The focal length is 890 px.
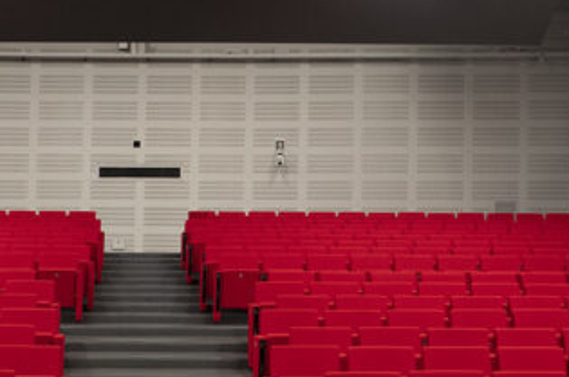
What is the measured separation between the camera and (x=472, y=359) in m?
4.88

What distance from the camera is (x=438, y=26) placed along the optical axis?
10.9 meters

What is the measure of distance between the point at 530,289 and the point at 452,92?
21.5 ft

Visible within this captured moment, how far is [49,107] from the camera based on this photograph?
12435 millimetres

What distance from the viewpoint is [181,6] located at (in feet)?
34.1

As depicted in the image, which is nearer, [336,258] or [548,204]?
[336,258]

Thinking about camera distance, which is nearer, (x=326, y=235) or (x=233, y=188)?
(x=326, y=235)

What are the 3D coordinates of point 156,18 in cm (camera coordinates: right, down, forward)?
(-148, -193, 1037)

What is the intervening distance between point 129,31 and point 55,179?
2.97 m

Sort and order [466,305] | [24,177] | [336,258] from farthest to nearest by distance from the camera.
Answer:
[24,177], [336,258], [466,305]

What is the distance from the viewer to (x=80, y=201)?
12336 millimetres

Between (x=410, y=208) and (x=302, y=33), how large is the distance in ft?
12.1

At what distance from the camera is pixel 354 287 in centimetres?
694

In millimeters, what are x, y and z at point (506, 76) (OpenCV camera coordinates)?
(3071, -1534, 13500)

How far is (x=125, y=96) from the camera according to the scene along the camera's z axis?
1262 cm

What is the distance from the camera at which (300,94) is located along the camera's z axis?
13.1 m

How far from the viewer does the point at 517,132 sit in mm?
13459

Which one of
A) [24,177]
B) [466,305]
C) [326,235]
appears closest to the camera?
[466,305]

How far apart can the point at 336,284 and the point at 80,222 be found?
4.23 m

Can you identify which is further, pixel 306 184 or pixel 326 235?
pixel 306 184

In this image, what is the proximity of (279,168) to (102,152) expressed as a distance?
2.52 metres

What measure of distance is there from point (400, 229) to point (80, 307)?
4735mm

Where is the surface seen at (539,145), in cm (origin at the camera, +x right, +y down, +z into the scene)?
(355, -57, 1350)
